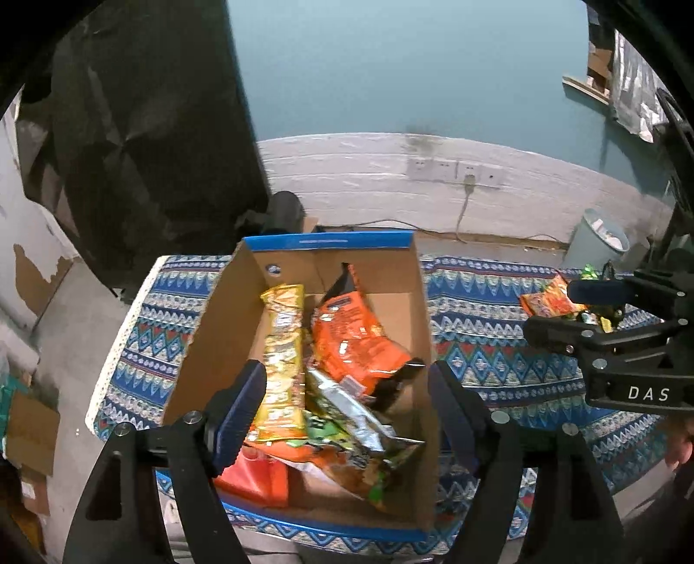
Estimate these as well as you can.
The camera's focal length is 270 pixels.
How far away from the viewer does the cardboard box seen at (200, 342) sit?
About 24.3 centimetres.
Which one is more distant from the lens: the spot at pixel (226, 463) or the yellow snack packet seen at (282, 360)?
The yellow snack packet seen at (282, 360) is farther.
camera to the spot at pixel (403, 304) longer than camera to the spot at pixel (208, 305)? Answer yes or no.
Yes.
